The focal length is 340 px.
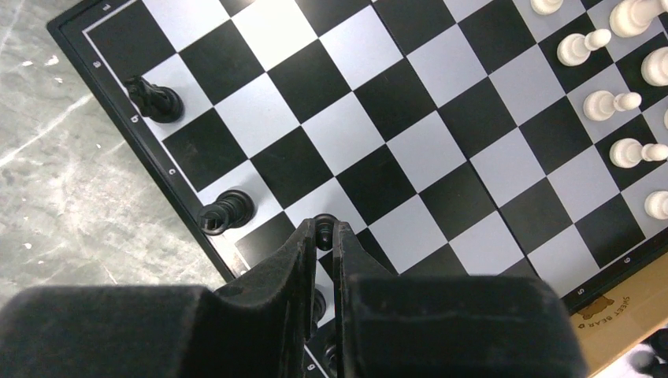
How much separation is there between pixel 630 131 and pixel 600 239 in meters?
0.061

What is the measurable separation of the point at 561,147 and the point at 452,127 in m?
0.062

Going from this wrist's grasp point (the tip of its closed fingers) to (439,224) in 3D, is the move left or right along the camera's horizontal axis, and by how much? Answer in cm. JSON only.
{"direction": "right", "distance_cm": 5.9}

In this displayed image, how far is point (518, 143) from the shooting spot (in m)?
0.182

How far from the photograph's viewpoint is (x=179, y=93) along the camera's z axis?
17.0 cm

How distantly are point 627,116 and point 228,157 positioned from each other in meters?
0.215

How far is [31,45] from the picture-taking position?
0.180 m

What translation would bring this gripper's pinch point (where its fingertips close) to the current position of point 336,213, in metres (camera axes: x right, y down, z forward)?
(0.004, -0.005, 0.030)

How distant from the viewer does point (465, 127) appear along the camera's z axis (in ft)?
0.590

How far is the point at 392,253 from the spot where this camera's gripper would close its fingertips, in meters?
0.050

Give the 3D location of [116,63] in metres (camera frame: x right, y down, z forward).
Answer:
(-0.111, -0.061, 0.168)

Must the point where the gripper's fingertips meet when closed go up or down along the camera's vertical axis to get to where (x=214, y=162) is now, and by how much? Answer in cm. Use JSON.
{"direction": "up", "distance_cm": 3.1}

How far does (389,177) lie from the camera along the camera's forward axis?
179mm

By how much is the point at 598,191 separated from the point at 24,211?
1.037 ft

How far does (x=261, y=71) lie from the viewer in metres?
0.172

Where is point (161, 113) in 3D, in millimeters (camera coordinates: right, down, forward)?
(-85, -35, 161)

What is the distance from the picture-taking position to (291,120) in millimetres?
174

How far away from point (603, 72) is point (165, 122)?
0.230 meters

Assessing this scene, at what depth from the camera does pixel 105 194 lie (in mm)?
188

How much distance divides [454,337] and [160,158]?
0.176 m

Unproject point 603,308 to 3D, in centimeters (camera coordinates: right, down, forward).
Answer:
(14.4, 6.6, 18.5)

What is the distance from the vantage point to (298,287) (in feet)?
0.315
